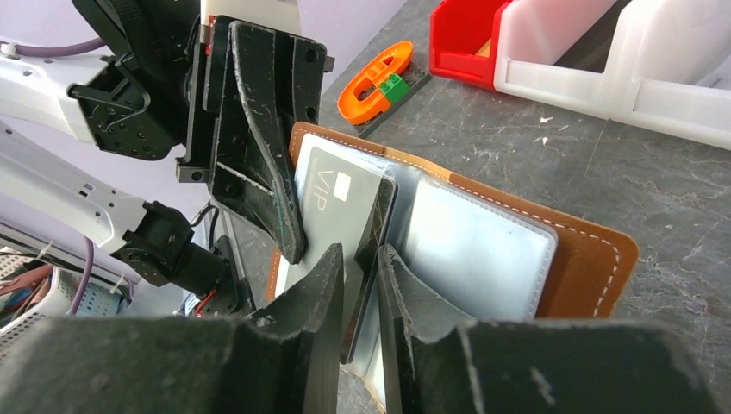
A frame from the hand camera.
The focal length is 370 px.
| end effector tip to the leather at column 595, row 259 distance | 8 cm |
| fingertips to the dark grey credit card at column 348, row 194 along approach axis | 2 cm |
